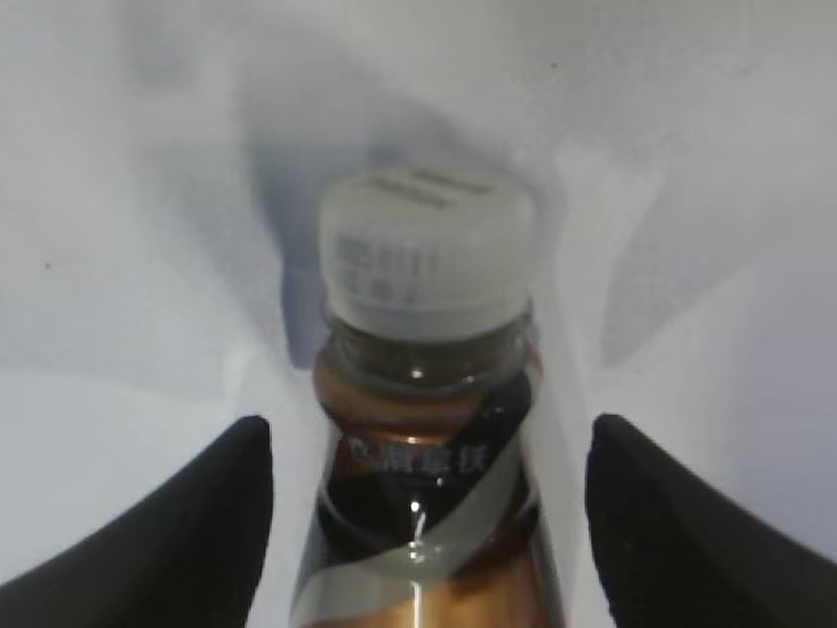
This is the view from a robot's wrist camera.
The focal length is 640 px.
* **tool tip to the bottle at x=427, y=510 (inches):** 1
